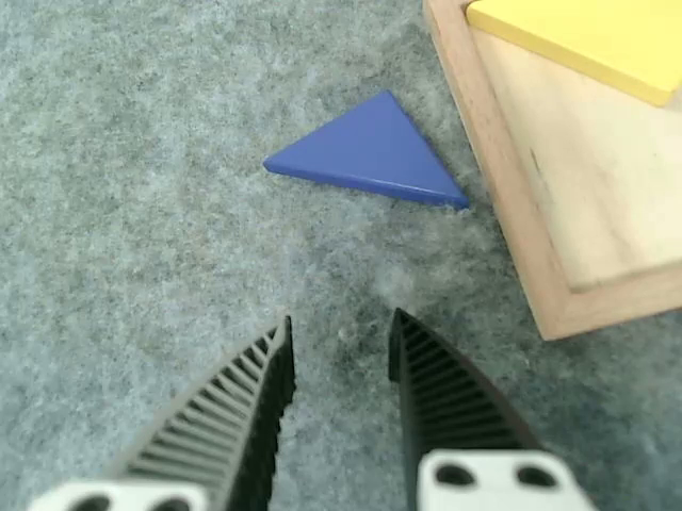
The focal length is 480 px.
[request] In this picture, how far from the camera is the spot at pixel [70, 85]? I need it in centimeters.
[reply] About 19.7 cm from the camera.
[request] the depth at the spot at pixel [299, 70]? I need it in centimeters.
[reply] Roughly 18.2 cm.
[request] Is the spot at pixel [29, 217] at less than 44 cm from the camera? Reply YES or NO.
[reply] YES.
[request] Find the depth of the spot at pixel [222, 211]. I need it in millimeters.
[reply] About 172 mm from the camera.
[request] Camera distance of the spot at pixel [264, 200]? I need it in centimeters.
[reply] Somewhere near 17.0 cm.
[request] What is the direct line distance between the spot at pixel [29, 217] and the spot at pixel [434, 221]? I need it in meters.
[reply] 0.149 m
